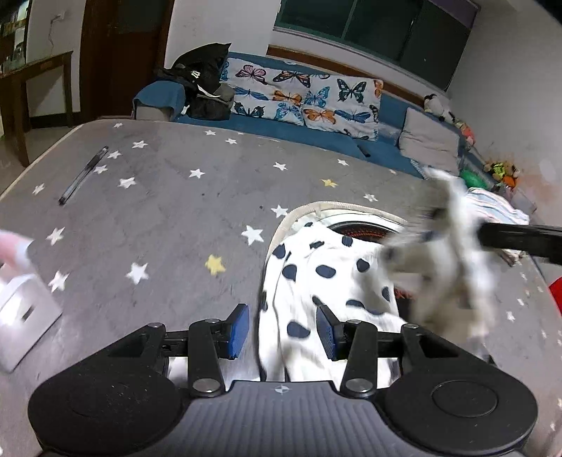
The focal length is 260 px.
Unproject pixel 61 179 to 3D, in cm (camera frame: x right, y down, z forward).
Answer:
(-31.9, -9.9, 27.0)

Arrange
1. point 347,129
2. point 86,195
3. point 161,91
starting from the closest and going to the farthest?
point 86,195, point 161,91, point 347,129

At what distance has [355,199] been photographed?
1.319ft

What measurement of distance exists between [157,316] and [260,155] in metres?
0.32

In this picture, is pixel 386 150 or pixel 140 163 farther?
pixel 386 150

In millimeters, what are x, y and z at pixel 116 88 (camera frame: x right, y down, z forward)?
(-1420, -1364, 1601)

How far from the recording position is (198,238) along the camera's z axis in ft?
0.87

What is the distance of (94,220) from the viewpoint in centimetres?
24.2

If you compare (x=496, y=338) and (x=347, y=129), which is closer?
(x=496, y=338)

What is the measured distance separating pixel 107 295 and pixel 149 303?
42mm

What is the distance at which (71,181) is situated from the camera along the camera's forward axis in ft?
0.90

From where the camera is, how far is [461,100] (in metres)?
1.99

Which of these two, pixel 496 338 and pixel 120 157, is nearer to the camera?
pixel 496 338

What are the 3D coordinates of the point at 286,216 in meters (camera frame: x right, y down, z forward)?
(0.005, -0.040, 0.327)

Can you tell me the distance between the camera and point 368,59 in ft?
6.30

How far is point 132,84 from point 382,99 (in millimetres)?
2024

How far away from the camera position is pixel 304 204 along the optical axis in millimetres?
353

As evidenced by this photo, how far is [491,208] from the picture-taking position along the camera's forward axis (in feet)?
1.59

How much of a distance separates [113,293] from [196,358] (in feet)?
0.56

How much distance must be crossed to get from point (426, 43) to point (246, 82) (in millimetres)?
2126

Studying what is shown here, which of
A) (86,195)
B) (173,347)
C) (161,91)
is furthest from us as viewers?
(161,91)

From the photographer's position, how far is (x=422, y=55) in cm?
194.5

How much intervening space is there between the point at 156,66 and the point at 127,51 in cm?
35.6
